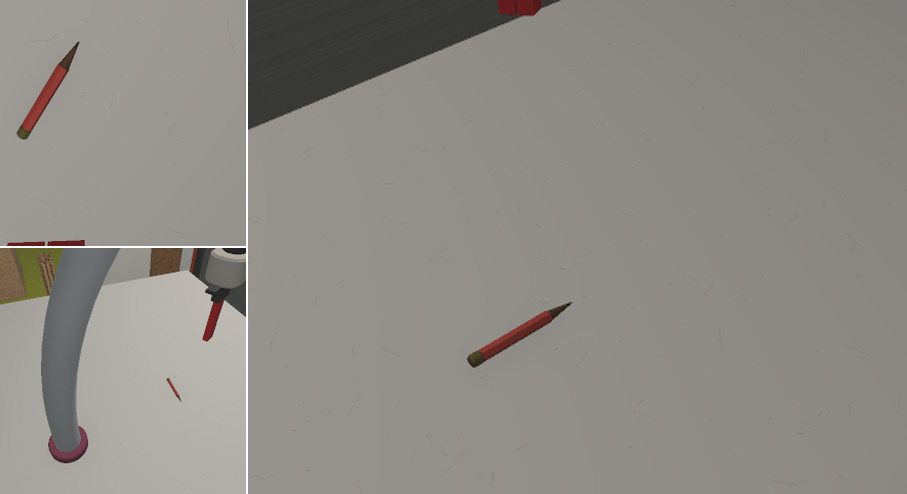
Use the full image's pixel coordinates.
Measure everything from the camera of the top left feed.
Along the camera's viewing axis, the pencil at pixel (x=46, y=95) is 34.2 cm out.
In the real scene, the pencil at pixel (x=46, y=95) and the surface at (x=194, y=186) are separated by 15.3 cm, point to point.
From the surface at (x=47, y=87) to the surface at (x=219, y=197) it is 18.2 cm.
Measured from the camera, the surface at (x=194, y=186) is 41.1 cm away.
Going straight from the surface at (x=88, y=8) to the surface at (x=197, y=245) covers 24.3 cm.
The surface at (x=21, y=63) and the surface at (x=35, y=74) are 1.3 cm apart.
